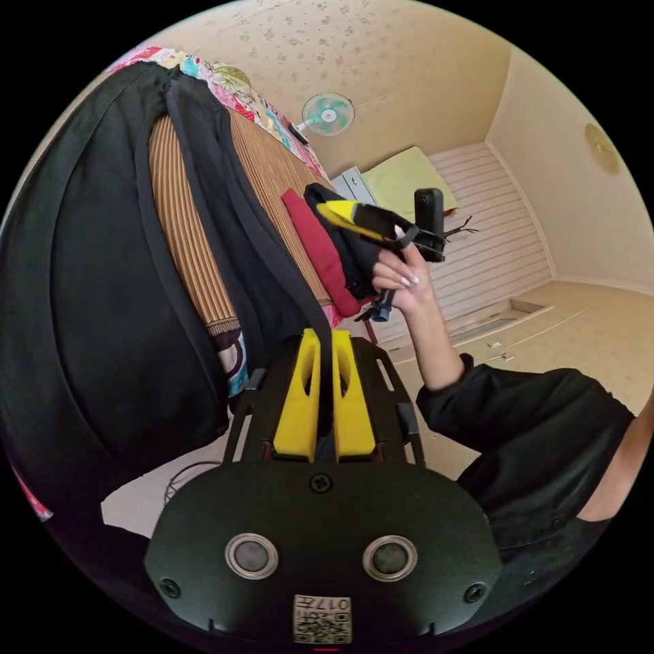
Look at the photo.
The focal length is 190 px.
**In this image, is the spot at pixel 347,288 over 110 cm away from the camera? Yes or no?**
No

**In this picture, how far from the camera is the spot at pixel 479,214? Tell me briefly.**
Around 204.2 cm.

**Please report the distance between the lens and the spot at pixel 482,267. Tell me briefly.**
I'd say 231.2 cm.

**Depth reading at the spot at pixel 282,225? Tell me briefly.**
It's about 49.3 cm away.

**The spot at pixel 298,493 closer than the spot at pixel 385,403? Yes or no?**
Yes

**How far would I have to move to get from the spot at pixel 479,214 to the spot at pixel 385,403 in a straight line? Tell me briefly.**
Just about 353.3 cm.

